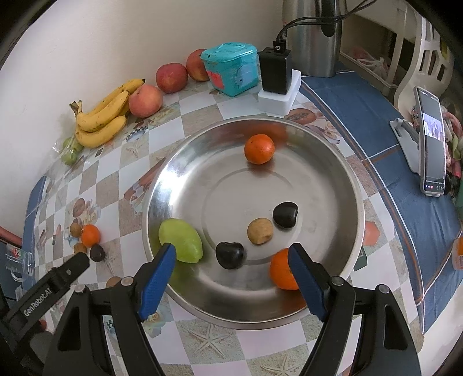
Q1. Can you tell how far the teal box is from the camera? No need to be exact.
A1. The depth is 0.23 m.

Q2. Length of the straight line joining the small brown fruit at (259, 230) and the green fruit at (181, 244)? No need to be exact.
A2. That's roughly 0.08 m.

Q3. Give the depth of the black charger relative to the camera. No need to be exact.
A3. The camera is 0.18 m from the black charger.

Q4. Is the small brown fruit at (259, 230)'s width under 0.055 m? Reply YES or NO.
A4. YES.

